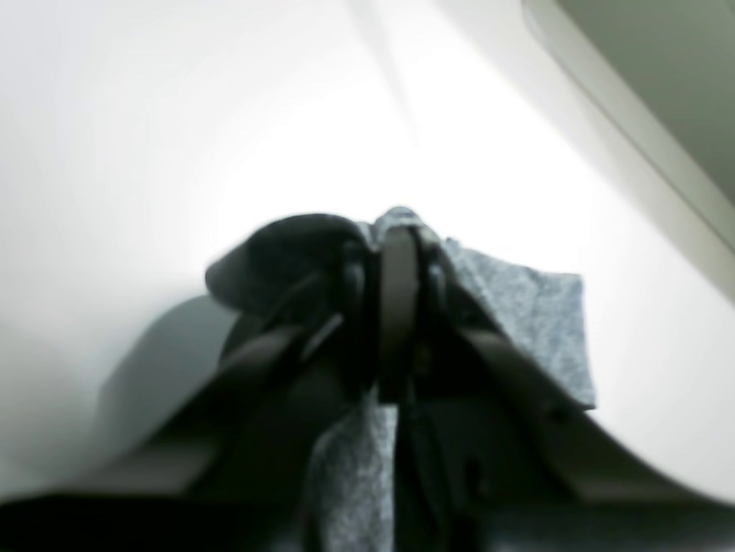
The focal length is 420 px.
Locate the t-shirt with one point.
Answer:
(534,314)

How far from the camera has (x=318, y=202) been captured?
0.806 ft

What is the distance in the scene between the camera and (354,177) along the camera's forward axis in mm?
259

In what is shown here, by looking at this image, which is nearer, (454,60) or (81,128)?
(81,128)

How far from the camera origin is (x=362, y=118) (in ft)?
0.888

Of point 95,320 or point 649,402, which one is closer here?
point 95,320

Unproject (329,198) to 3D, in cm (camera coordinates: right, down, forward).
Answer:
(-2.2, -4.6, 24.9)

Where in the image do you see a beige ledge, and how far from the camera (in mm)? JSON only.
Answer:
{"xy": [676, 168], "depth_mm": 425}

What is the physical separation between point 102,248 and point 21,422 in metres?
0.076

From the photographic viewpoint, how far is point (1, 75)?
0.611ft

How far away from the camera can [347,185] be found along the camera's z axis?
0.255m

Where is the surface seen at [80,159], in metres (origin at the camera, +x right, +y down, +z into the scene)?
(-0.131, -0.053, 0.194)

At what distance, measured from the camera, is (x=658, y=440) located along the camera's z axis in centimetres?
33.1

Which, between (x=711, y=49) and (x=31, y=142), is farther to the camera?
(x=711, y=49)

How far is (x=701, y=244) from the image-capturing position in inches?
16.47

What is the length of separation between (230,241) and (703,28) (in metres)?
0.439

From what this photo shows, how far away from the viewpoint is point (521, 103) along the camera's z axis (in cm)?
33.9

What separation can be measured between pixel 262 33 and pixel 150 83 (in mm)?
78
